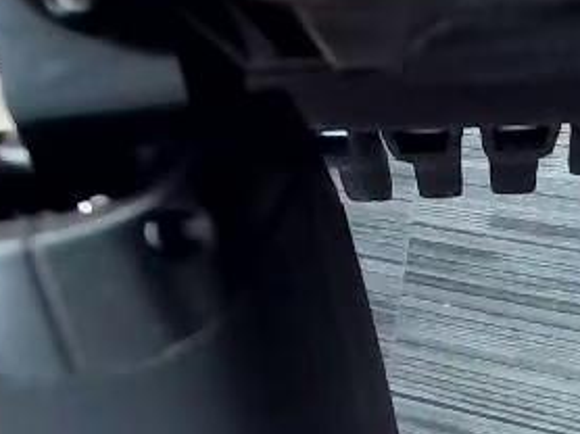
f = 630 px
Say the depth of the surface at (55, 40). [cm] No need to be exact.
5
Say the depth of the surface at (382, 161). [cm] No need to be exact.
13
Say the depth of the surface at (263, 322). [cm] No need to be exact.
6
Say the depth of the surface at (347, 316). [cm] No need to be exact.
6
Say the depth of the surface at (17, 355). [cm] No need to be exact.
5
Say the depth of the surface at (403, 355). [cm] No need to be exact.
64
